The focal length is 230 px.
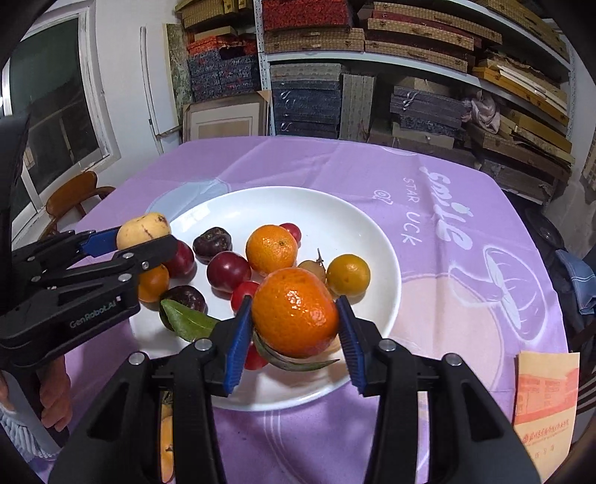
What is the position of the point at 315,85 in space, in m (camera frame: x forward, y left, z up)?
(1.011, -0.115, 0.856)

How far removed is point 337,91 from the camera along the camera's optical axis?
100.1 centimetres

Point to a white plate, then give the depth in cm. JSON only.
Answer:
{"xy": [373, 238], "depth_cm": 22.3}

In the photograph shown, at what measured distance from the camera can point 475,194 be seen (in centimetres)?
34.6

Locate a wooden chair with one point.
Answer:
(73, 199)

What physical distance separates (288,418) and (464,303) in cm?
20.3

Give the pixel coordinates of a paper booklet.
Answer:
(546, 402)

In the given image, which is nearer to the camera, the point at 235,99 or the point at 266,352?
the point at 266,352

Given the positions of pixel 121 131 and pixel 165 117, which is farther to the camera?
pixel 165 117

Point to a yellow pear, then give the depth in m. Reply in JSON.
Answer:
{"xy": [143, 230], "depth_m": 0.136}

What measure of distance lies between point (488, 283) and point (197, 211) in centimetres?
37.6

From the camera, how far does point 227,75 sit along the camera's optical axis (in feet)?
3.672

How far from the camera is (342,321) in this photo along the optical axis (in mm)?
99

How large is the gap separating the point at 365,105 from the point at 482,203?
952 millimetres

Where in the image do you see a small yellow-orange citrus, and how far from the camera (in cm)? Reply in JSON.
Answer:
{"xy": [347, 274], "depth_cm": 17.9}

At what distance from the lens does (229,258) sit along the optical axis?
0.193 m

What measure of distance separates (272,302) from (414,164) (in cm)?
47.1

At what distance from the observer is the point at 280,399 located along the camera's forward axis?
0.117 meters

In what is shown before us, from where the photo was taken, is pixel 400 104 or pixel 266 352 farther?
pixel 400 104

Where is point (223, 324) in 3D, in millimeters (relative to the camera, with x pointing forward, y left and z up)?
(93, 31, -35)

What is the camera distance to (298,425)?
0.423 feet

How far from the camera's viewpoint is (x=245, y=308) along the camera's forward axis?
106mm

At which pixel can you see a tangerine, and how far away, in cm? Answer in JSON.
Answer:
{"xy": [294, 311], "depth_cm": 9.5}
